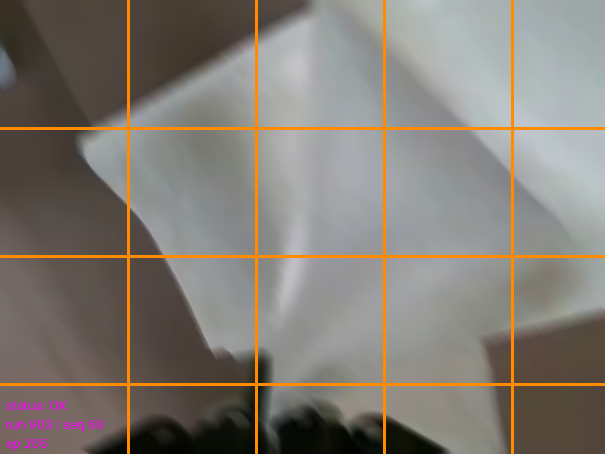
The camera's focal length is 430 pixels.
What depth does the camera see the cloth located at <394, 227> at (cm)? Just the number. 24.5
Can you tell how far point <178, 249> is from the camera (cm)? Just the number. 38.2
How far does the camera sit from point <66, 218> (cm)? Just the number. 41.2
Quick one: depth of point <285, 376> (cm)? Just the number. 13.5
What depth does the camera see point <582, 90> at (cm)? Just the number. 24.9
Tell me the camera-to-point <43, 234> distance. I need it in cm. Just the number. 43.0
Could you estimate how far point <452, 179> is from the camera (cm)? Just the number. 25.5
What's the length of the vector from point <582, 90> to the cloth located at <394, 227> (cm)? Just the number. 13.8
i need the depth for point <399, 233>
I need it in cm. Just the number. 24.5
